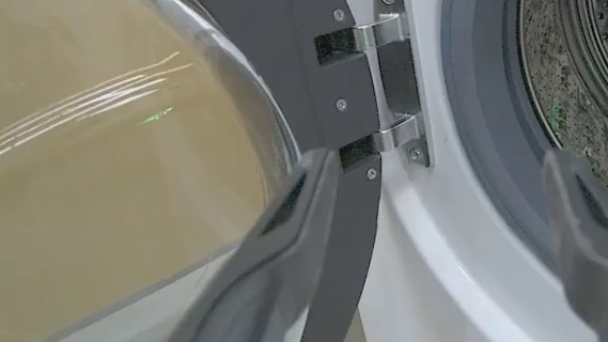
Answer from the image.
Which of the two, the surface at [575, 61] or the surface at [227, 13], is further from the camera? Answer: The surface at [575, 61].
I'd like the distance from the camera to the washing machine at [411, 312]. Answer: 46.0 centimetres.
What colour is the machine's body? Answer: The machine's body is white.
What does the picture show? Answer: A front-loading washer or dryer with its round door open, seen between two grey gripper fingers.
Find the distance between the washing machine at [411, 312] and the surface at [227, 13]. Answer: 29.5 centimetres.
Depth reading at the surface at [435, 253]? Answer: 41.2 centimetres.
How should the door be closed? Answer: Swing it gently on its hinges.
